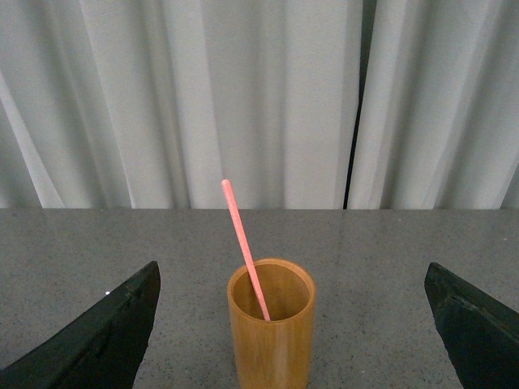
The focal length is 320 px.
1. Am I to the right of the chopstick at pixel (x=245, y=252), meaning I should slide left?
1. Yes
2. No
1. Yes
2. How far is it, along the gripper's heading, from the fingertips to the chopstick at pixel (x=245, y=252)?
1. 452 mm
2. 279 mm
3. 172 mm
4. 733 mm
3. 172 mm
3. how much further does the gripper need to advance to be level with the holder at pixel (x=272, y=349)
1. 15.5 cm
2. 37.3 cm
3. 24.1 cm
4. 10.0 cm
4. 10.0 cm
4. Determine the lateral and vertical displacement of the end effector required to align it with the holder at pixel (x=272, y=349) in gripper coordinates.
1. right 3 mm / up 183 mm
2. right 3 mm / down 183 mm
2. right 3 mm / down 183 mm
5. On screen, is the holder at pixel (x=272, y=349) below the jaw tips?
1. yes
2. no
1. yes
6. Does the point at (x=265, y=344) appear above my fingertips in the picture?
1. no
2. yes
1. no
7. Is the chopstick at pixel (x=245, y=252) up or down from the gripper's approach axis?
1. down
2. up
1. down
